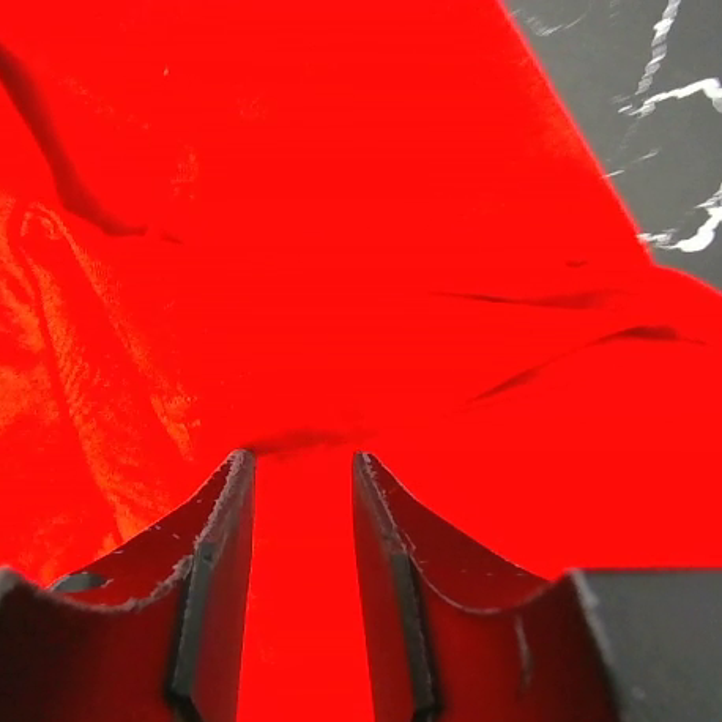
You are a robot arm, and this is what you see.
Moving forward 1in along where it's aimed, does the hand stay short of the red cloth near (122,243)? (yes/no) yes
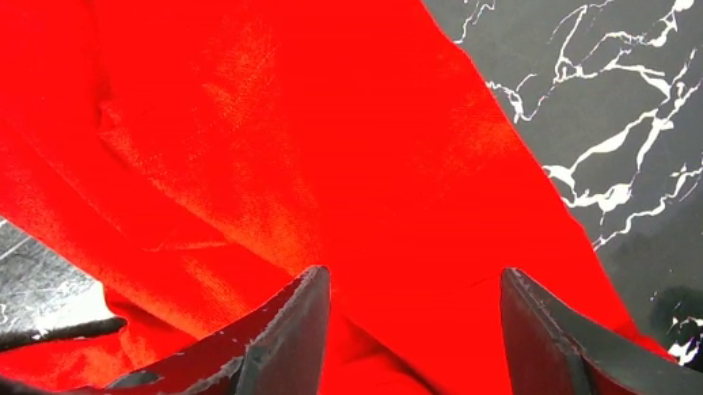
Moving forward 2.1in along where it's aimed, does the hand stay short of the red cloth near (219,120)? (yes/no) yes
